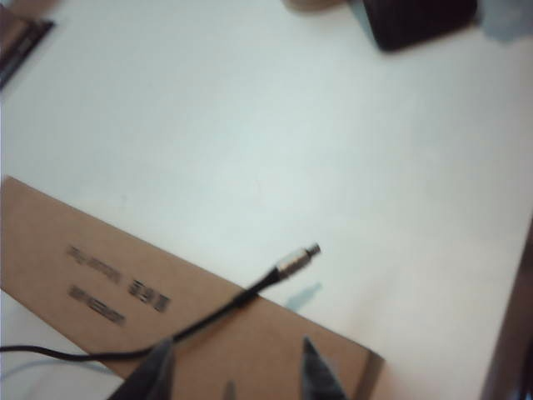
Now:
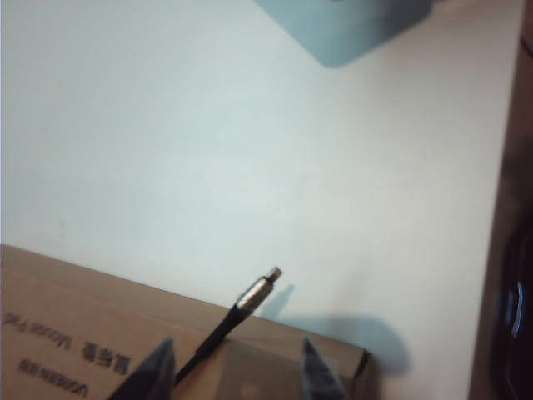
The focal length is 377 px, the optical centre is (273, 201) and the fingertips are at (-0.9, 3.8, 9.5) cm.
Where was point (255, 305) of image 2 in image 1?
[293, 271]
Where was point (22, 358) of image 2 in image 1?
[74, 286]
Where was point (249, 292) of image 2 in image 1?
[290, 258]
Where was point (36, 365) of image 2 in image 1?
[84, 293]
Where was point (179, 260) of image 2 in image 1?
[222, 244]
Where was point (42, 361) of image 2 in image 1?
[91, 290]
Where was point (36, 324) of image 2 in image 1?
[93, 259]
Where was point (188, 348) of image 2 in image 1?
[225, 295]
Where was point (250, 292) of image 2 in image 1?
[290, 259]
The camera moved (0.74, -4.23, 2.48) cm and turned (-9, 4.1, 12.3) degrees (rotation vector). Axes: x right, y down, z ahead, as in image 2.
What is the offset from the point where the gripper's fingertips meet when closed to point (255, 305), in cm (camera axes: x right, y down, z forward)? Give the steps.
In image 1: (293, 271)
Lens distortion: small
Corrected for the turn = (293, 271) rotated by (9, -4.1, -12.3) degrees = (274, 208)
Disparity in y = 208 − 305 = -97 px
Pixels from centre = 208 − 201 = 7 px
Depth = (focal length × move down − pixels from centre × move ahead) ÷ disparity = (377 × (-4.23) − 7 × 2.48) ÷ (-97) = (-1594.71 − 17.36) ÷ (-97) = -1612.07 ÷ (-97) = 16.6 cm
Right of the camera = (x − centre x) × depth ÷ focal length = (255 − 273) × 16.6 ÷ 377 = -0.8 cm
Down from the camera = (y − centre y) × depth ÷ focal length = (305 − 201) × 16.6 ÷ 377 = 4.6 cm
Offset = (right, down, depth) − fingertips = (-0.8, 4.6, 16.6) − (-0.9, 3.8, 9.5) = (0.1, 0.8, 7.1) cm
Would closing now pinch that exact spot? no
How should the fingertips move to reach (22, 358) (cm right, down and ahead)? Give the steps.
In image 1: (74, 286)
Lens distortion: small
Corrected for the turn = (74, 286) rotated by (9, -4.1, -12.3) degrees = (62, 271)
Disparity in y = 271 − 358 = -87 px
Pixels from centre = 271 − 201 = 70 px
Depth = (focal length × move down − pixels from centre × move ahead) ÷ disparity = (377 × (-4.23) − 70 × 2.48) ÷ (-87) = (-1594.71 − 173.6) ÷ (-87) = -1768.31 ÷ (-87) = 20.3 cm
Right of the camera = (x − centre x) × depth ÷ focal length = (22 − 273) × 20.3 ÷ 377 = -13.5 cm
Down from the camera = (y − centre y) × depth ÷ focal length = (358 − 201) × 20.3 ÷ 377 = 8.5 cm
Offset = (right, down, depth) − fingertips = (-13.5, 8.5, 20.3) − (-0.9, 3.8, 9.5) = (-12.6, 4.7, 10.8) cm
Would closing now pinch that exact spot? no
